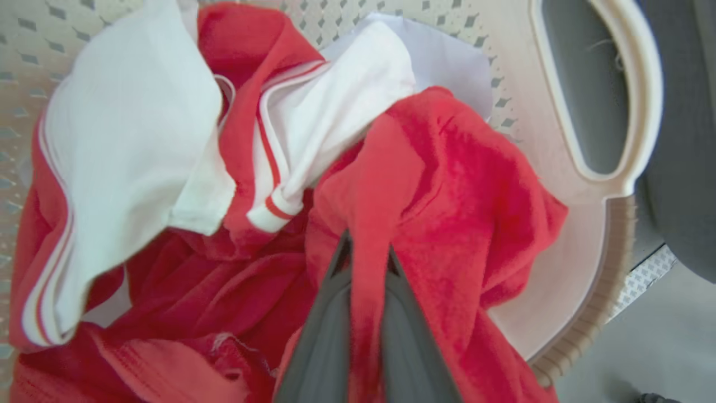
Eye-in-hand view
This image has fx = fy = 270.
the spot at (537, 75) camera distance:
13.2 cm
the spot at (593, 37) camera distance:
29.9 cm
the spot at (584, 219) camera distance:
13.2 cm
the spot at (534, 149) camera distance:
14.5 cm
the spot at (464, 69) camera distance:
16.3 cm
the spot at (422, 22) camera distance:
16.8 cm
